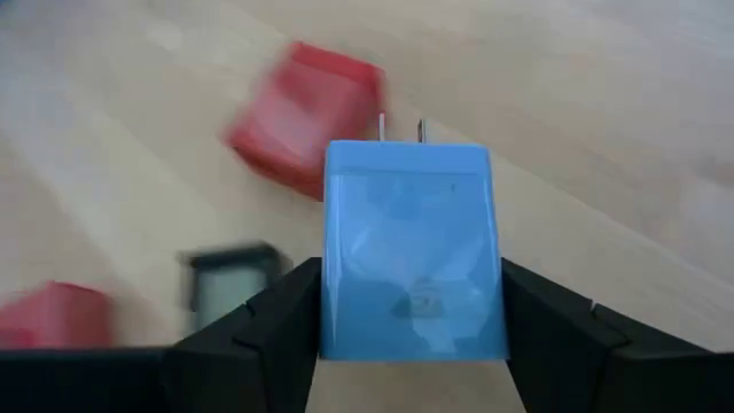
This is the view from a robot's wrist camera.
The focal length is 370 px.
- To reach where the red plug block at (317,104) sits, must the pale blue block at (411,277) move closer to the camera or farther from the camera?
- farther
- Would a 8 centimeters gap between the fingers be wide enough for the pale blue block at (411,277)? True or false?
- true
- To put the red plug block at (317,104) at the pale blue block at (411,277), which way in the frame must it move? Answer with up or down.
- down
